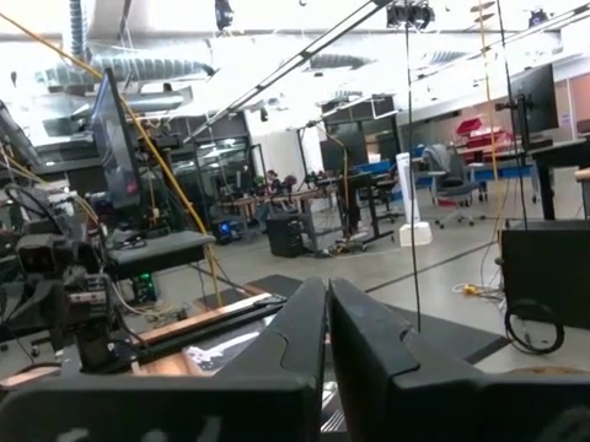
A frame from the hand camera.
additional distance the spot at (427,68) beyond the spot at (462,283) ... 2.2 meters
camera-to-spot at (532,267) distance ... 2.2 meters
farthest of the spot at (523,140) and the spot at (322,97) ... The spot at (322,97)
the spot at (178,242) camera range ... 1.2 meters
